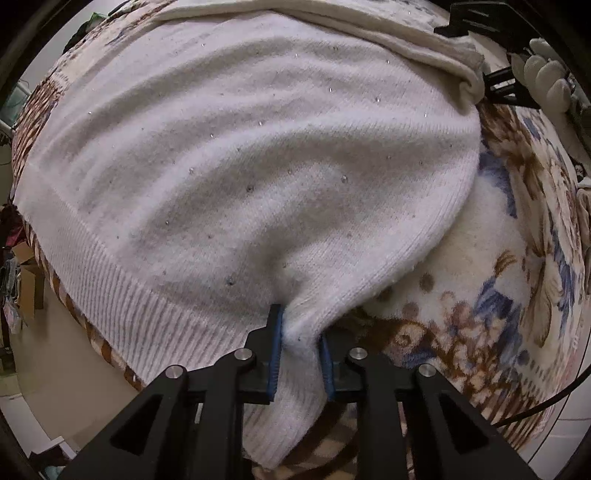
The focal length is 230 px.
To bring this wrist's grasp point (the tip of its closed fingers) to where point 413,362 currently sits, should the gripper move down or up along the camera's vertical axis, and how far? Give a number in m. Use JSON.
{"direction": "down", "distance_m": 0.028}

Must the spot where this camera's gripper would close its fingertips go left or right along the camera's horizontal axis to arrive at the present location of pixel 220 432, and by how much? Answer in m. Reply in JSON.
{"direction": "left", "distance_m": 0.020}

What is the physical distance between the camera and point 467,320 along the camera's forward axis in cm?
10.2

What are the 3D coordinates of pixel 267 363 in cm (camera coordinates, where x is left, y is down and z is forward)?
(1.1, 4.2, 7.5)

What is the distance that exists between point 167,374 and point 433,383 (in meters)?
0.09

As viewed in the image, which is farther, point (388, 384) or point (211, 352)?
point (211, 352)

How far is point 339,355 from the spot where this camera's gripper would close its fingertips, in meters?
0.05

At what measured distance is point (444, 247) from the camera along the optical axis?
10.9cm

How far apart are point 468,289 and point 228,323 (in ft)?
0.45

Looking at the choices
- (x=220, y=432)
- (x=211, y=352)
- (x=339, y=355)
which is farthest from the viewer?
(x=211, y=352)

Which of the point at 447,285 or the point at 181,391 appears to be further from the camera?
the point at 447,285

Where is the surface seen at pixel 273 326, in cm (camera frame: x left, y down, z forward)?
(1.1, 3.4, 9.4)

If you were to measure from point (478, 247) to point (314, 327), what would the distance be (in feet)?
0.37

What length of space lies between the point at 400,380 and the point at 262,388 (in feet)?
0.16

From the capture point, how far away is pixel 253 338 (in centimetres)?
8.9

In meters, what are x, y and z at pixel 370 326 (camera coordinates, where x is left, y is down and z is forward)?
(-0.038, 0.039, 0.107)

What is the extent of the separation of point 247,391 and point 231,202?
0.273ft

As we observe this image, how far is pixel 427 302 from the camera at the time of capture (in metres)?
0.11

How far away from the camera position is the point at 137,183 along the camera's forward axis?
0.11 meters

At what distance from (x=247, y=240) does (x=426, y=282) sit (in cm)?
9.6

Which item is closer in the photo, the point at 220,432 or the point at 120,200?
the point at 220,432

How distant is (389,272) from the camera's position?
0.304 feet

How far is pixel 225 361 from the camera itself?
7.2 centimetres

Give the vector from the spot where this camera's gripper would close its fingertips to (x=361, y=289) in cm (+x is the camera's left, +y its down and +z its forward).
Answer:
(-2.8, -1.8, -3.9)

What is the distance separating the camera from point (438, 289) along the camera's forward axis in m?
0.11

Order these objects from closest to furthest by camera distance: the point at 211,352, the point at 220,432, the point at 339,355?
the point at 220,432 < the point at 339,355 < the point at 211,352

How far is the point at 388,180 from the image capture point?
0.343 feet
